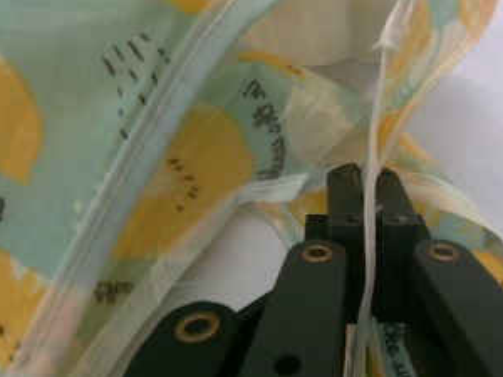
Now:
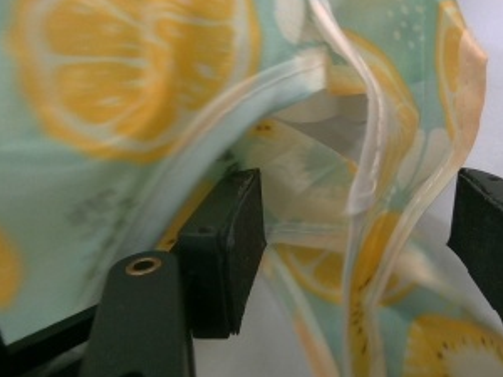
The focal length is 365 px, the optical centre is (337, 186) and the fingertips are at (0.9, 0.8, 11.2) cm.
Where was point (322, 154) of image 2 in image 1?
[349, 97]
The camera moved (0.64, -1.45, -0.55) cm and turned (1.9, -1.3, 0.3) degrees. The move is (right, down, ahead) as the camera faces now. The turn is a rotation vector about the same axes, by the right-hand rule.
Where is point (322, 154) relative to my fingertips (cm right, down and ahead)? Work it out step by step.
Match in image 1: (349, 97)
Lens distortion: small
Corrected for the turn = (349, 97) rotated by (-1.9, 1.3, -0.3) degrees = (357, 110)
Parallax in y = 110 - 154 = -44 px
Pixels from centre = 110 - 186 = -76 px
Depth = (focal length * move down - pixels from centre * move ahead) / parallax = (365 * (-1.45) - (-76) * (-0.55)) / (-44) = (-529.25 - 41.8) / (-44) = -571.05 / (-44) = 13.0 cm
Right of the camera = (x - centre x) * depth / focal length = (322 - 337) * 13.0 / 365 = -0.5 cm
Down from the camera = (y - centre y) * depth / focal length = (154 - 186) * 13.0 / 365 = -1.1 cm
Offset = (right, down, depth) - fingertips = (-0.5, -1.1, 13.0) - (0.9, 0.8, 11.2) = (-1.4, -1.9, 1.8) cm
Is that point where the fingertips would close? no
